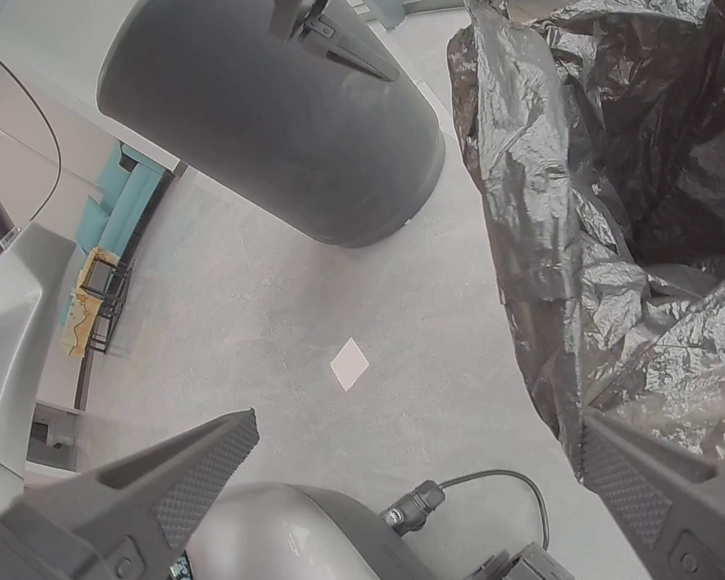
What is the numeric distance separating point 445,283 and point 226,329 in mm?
641

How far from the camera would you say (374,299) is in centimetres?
49.5

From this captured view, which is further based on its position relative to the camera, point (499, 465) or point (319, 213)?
point (319, 213)

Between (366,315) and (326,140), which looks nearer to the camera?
(326,140)

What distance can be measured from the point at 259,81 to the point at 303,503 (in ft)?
1.18

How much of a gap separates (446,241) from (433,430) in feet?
0.82

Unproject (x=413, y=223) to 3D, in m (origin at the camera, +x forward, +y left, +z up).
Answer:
(0.488, -0.080, 0.104)

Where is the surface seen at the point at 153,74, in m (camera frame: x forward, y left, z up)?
(0.243, 0.215, 0.205)

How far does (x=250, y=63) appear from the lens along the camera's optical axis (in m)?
0.26

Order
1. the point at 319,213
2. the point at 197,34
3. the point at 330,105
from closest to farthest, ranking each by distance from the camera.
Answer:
the point at 197,34
the point at 330,105
the point at 319,213

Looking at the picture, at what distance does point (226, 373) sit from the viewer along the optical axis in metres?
0.75

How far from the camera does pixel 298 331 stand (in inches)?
23.74

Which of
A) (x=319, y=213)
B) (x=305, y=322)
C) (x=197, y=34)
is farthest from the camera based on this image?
(x=305, y=322)

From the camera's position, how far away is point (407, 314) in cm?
44.0

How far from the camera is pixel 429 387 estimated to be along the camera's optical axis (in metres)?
0.38

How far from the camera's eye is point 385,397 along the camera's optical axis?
0.42 m

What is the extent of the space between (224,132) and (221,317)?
669 millimetres

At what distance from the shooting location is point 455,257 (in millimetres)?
415

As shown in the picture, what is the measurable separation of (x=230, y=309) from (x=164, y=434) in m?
0.52

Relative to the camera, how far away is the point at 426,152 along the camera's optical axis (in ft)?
1.42

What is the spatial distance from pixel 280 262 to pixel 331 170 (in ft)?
1.33

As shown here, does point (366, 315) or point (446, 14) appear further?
point (446, 14)

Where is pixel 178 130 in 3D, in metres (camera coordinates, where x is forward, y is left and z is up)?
(0.309, 0.213, 0.173)
